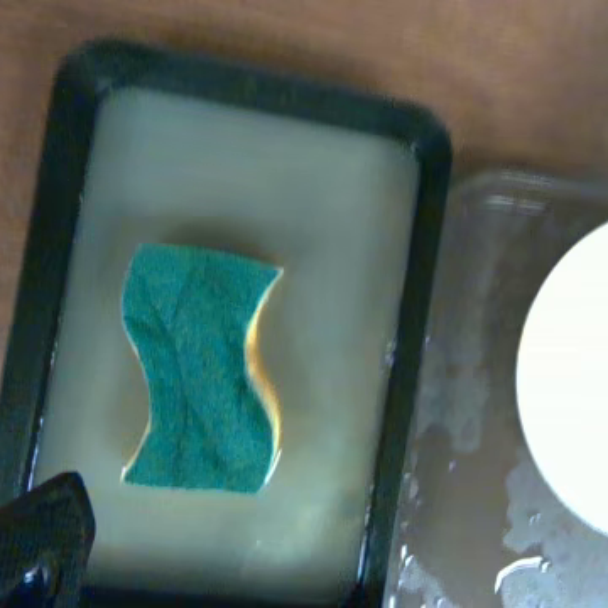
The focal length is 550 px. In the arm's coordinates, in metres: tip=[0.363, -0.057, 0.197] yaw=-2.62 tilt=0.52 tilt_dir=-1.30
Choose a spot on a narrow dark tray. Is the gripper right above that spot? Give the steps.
Narrow dark tray: pixel (107, 66)
Spot straight below the gripper: (309, 384)
Error right in the picture ≈ -0.102 m
Error up in the picture ≈ 0.156 m
Picture right, in the arm's axes = (cos(yaw), sin(yaw)) = (cos(-2.62), sin(-2.62)) = (-0.867, -0.498)
Picture up, in the arm's axes = (-sin(yaw), cos(yaw)) = (0.498, -0.867)
Move = error right * picture right + error up * picture up = -0.102 * (-0.867, -0.498) + 0.156 * (0.498, -0.867) = (0.166, -0.084) m
New position = tip + move = (0.363, -0.057) + (0.166, -0.084) = (0.529, -0.141) m
Length of the move = sqrt(0.166^2 + (-0.084)^2) = 0.186 m
Lined up (within 0.02 m)? 0.186 >= 0.02, so no
